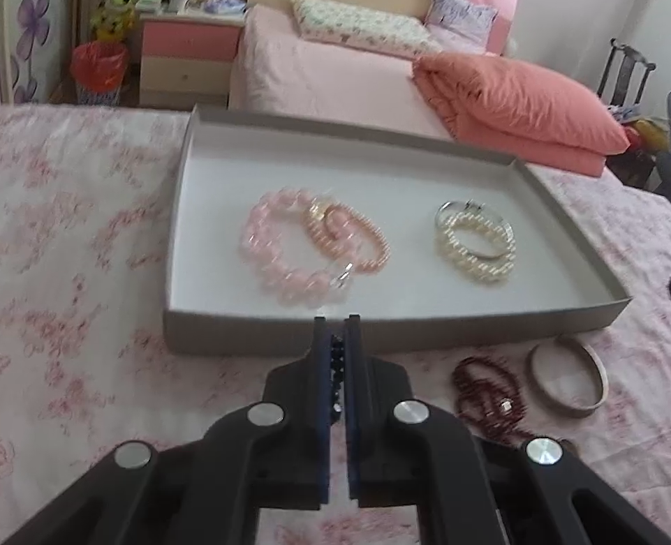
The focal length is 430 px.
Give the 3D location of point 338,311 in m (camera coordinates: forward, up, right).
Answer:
(0.252, -0.023, 0.002)

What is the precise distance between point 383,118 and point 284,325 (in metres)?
1.14

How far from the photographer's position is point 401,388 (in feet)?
0.28

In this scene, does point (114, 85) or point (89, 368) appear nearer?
point (89, 368)

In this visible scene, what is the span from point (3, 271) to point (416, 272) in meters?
0.27

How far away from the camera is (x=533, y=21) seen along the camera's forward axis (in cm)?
218.1

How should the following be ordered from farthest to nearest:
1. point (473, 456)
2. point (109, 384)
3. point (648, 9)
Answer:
point (648, 9)
point (109, 384)
point (473, 456)

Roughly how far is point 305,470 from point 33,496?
152 mm

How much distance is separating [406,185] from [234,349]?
0.23 m

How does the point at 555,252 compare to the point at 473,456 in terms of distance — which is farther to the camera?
the point at 555,252

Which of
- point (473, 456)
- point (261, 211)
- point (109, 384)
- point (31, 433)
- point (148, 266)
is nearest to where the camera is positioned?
point (473, 456)

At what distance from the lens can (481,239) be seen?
1.119ft

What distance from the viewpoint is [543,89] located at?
1.19 m

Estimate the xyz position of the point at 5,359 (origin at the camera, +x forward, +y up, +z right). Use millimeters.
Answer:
(166, -49, -165)

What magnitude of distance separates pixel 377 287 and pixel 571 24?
9.848 ft

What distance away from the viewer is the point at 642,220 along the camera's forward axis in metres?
0.49

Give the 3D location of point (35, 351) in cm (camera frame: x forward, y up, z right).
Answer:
(17.7, -4.4, -15.1)

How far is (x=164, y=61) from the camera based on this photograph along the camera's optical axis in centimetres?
163.1

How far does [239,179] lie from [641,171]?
255.4 cm

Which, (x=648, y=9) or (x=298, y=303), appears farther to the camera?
(x=648, y=9)

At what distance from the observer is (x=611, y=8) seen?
7.055 feet

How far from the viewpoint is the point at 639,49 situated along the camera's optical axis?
7.187 ft

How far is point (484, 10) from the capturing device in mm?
1925
